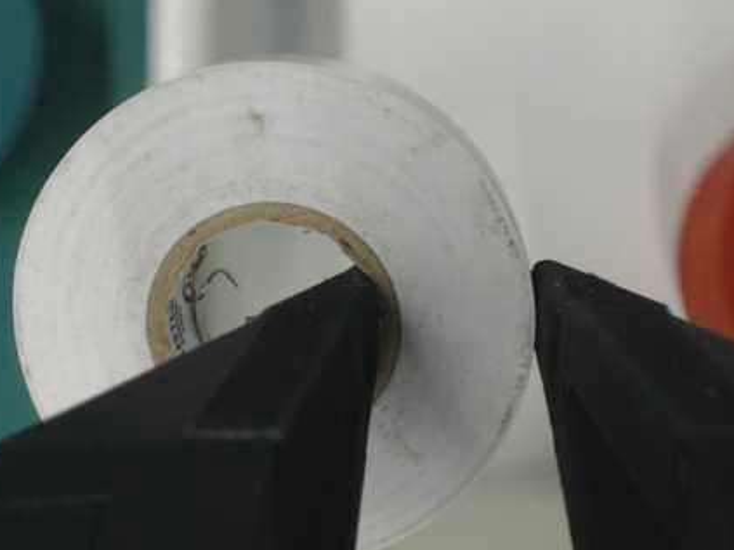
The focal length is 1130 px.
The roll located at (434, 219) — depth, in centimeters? 13.7 centimeters
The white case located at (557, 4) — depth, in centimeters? 26.2 centimeters
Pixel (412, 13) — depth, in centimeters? 25.4 centimeters
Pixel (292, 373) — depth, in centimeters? 10.6 centimeters
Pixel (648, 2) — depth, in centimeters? 26.6 centimeters
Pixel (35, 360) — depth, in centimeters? 15.1 centimeters
